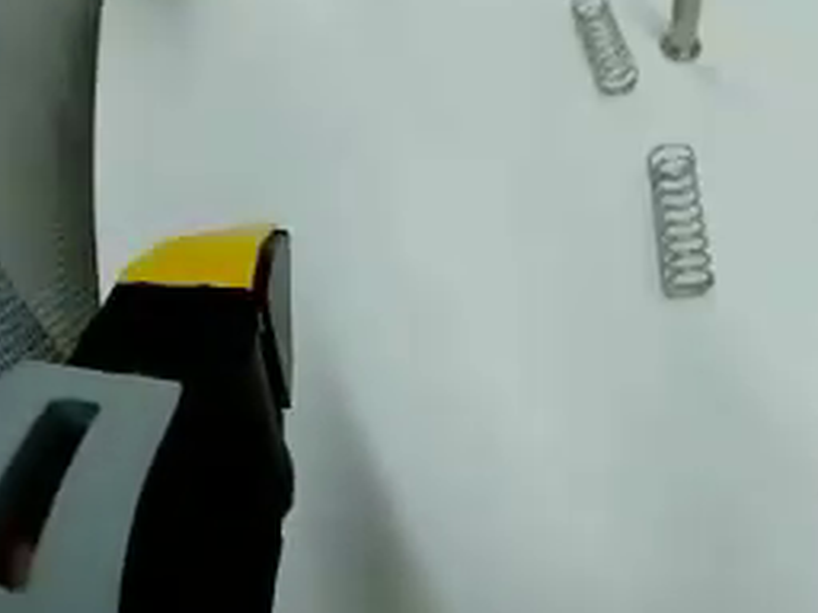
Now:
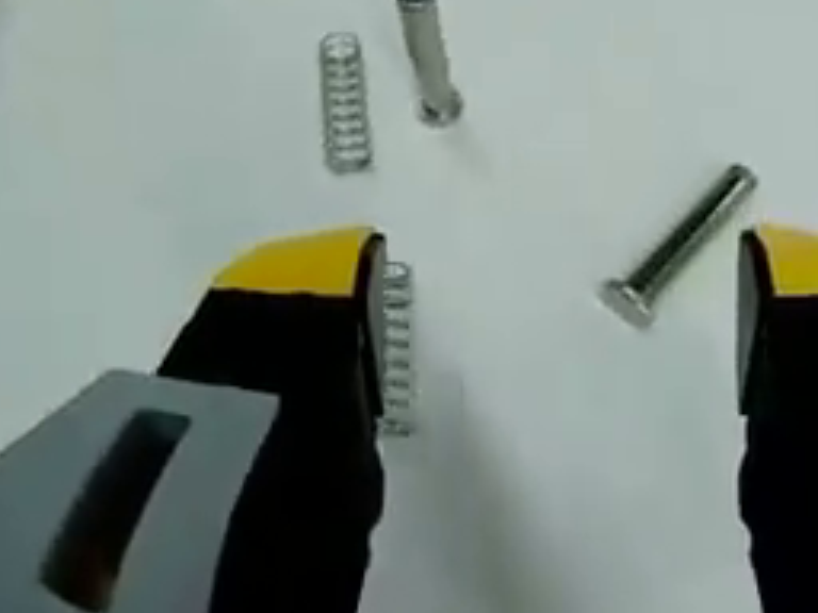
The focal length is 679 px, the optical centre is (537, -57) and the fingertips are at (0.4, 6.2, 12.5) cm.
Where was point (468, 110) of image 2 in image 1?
[705, 50]
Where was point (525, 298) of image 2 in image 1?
[785, 176]
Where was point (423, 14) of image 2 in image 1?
out of view
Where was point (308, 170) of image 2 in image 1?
[575, 95]
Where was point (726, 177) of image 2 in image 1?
out of view
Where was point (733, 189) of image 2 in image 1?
out of view
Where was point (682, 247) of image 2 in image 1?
out of view
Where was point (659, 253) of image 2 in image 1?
out of view
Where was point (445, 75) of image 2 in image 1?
[695, 18]
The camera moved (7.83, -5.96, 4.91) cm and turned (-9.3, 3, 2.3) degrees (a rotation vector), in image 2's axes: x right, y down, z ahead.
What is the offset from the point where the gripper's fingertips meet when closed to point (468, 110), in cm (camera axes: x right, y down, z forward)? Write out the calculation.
Same point in image 1: (705, 50)
Lens distortion: small
With the camera's turn undone = (705, 50) rotated by (9.3, -3, -2.3) degrees = (668, -68)
Shift in x = 668 - 468 = 200 px
Pixels from centre = 668 - 537 = 131 px
Depth = (focal length * move right - pixels from centre * move ahead) / shift = (679 * 7.83 - 131 * 4.91) / 200 = (5316.57 - 643.21) / 200 = 4673.36 / 200 = 23.4 cm
Right of the camera = (x - centre x) * depth / focal length = (468 - 537) * 23.4 / 679 = -2.4 cm
Down from the camera = (y - centre y) * depth / focal length = (110 - (-57)) * 23.4 / 679 = 5.8 cm
From the fingertips = (right, down, depth) - fingertips = (-2.4, 5.8, 23.4) - (0.4, 6.2, 12.5) = (-2.8, -0.4, 10.9) cm
Between the fingers? no
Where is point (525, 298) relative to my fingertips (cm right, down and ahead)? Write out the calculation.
Same point in image 1: (785, 176)
Lens distortion: noticeable, but triangulation still works here
With the camera's turn undone = (785, 176) rotated by (9.3, -3, -2.3) degrees = (743, 47)
Shift in y = 47 - 298 = -251 px
Pixels from centre = 47 - (-57) = 104 px
Depth = (focal length * move down - pixels from centre * move ahead) / shift = (679 * (-5.96) - 104 * 4.91) / (-251) = (-4046.84 - 510.64) / (-251) = -4557.48 / (-251) = 18.2 cm
Right of the camera: about -0.3 cm
Down from the camera: about 10.6 cm
From the fingertips = (right, down, depth) - fingertips = (-0.3, 10.6, 18.2) - (0.4, 6.2, 12.5) = (-0.7, 4.4, 5.7) cm
Between the fingers? no
